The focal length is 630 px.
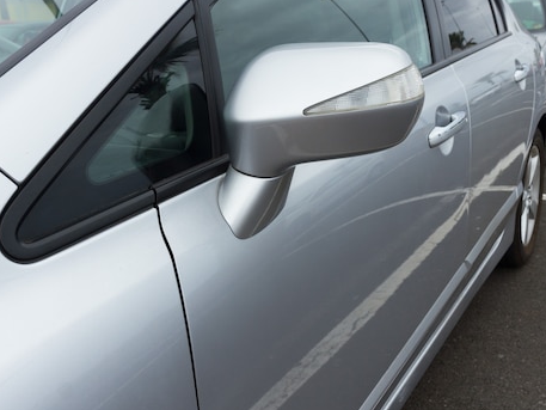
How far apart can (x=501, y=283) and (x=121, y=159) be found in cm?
269

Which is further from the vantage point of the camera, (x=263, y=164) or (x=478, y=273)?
(x=478, y=273)

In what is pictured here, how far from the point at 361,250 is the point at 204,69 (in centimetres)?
54

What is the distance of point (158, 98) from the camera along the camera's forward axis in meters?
1.04

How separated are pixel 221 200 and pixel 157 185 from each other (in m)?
0.11

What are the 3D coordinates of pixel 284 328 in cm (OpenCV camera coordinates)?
(2, 22, 114)

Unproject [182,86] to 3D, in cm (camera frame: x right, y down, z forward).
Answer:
(-16, -20, 108)

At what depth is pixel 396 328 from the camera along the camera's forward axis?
162cm

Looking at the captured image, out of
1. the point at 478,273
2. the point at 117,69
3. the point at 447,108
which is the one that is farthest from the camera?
the point at 478,273

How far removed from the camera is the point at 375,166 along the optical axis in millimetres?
1463

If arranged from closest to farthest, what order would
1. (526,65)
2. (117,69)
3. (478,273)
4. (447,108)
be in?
(117,69)
(447,108)
(478,273)
(526,65)

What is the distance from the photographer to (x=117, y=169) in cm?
97

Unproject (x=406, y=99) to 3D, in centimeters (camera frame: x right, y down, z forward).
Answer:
(21, -17, 99)

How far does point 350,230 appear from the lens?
1.34 meters

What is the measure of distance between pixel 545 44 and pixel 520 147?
3.27 m

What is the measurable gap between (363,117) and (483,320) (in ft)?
7.22

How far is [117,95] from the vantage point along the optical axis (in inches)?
37.5

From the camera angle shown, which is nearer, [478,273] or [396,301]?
[396,301]

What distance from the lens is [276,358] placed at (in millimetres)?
1129

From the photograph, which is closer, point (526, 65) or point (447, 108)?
point (447, 108)

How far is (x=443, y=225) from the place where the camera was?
1864 millimetres

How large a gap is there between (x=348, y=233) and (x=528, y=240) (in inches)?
92.3

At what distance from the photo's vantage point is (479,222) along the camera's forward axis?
2.25 meters
